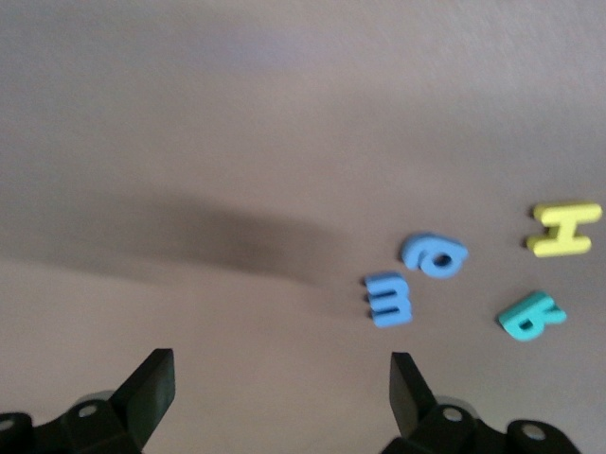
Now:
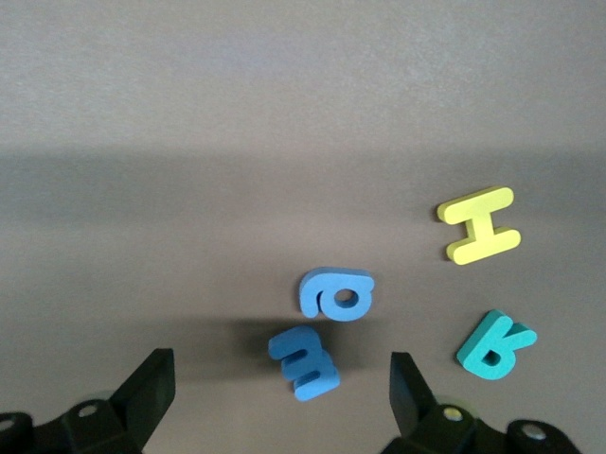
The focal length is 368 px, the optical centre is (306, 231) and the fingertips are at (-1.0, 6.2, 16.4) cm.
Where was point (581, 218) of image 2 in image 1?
out of view
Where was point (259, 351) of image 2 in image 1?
[357, 284]
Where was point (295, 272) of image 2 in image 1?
[407, 230]
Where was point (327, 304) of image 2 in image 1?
[425, 261]
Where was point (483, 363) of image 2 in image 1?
[518, 327]
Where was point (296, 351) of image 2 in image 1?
[387, 290]
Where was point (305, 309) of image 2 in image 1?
[407, 260]
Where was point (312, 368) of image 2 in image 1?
[395, 305]
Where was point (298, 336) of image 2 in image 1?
[393, 280]
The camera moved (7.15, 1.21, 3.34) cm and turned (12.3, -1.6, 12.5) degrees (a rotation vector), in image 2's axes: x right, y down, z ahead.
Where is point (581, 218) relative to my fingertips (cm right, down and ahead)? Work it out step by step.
Same point in image 1: out of view, so can't triangulate
Depth by eye ≈ 17.1 cm
Right of the camera ≈ 13.0 cm
Down from the camera ≈ -0.6 cm
Offset = (right, down, depth) - fingertips = (13.0, -0.6, 17.1) - (-1.0, 6.2, 16.4) = (14.0, -6.8, 0.7) cm
Is that point where the fingertips would close? no
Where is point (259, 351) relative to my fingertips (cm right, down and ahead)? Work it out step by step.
Same point in image 1: (357, 284)
Lens distortion: small
With the camera's turn undone = (357, 284) rotated by (-12.3, 1.6, -12.5) degrees = (390, 354)
Disparity in x = 390 - 259 = 131 px
Pixels from centre = 390 - 306 = 84 px
Depth = (focal length × move right - pixels from centre × move ahead) / disparity = (368 × 7.15 - 84 × 3.34) / 131 = (2631.2 - 280.56) / 131 = 2350.64 / 131 = 17.9 cm
Right of the camera = (x - centre x) × depth / focal length = (259 - 306) × 17.9 / 368 = -2.3 cm
Down from the camera = (y - centre y) × depth / focal length = (351 - 231) × 17.9 / 368 = 5.8 cm
Offset = (right, down, depth) - fingertips = (-2.3, 5.8, 17.9) - (-1.0, 6.2, 16.4) = (-1.3, -0.4, 1.5) cm
Is that point where the fingertips would close? maybe
